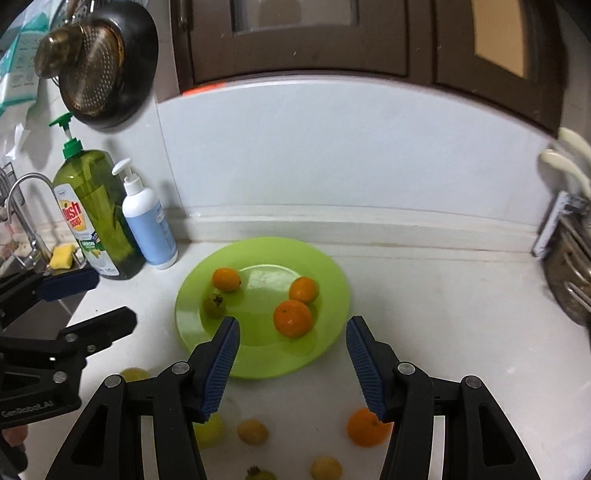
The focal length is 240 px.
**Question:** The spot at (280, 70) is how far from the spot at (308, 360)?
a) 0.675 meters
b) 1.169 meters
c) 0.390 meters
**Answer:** c

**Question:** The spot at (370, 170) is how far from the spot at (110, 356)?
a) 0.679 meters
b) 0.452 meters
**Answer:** b

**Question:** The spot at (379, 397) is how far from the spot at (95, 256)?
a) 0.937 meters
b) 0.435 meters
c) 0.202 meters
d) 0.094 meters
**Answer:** b

